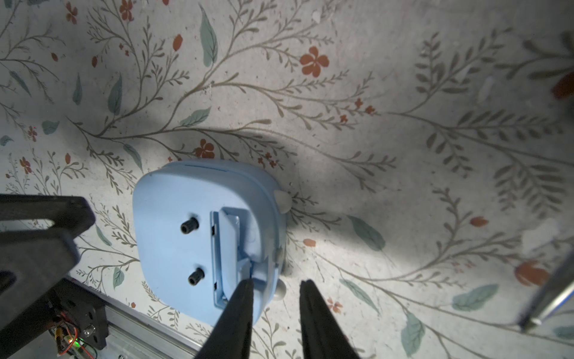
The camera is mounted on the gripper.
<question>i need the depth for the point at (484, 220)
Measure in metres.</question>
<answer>0.100 m.</answer>
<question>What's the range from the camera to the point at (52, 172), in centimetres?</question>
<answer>21.8 cm.</answer>
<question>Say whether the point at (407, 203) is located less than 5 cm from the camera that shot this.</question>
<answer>No.</answer>
